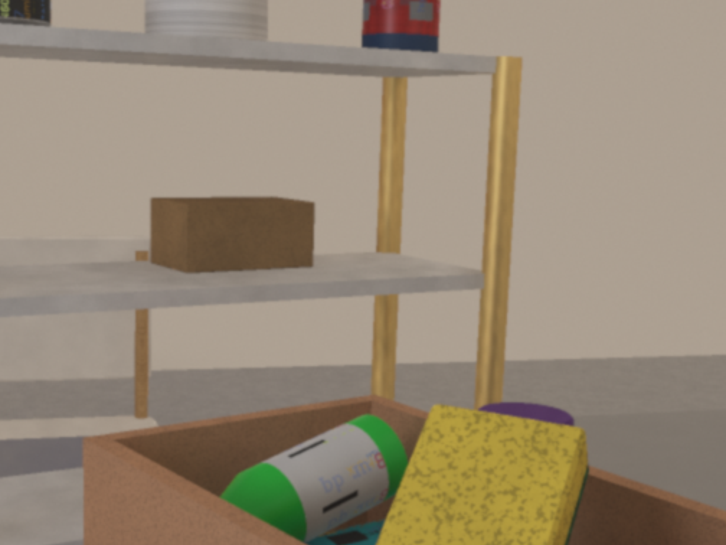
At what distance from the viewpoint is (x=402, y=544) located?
0.458 meters

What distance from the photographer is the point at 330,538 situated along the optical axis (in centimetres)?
59.5

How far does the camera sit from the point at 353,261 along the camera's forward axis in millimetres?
937

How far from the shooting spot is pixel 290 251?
34.52 inches

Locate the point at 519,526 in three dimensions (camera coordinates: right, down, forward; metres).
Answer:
(0.063, 0.103, 0.454)

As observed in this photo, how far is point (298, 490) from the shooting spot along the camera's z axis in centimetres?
55.9

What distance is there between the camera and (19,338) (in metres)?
2.304

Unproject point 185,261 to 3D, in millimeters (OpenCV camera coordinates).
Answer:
(-132, -8, 830)

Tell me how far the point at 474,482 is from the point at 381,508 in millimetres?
233

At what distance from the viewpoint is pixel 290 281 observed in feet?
2.637

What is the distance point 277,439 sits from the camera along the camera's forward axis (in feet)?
2.157
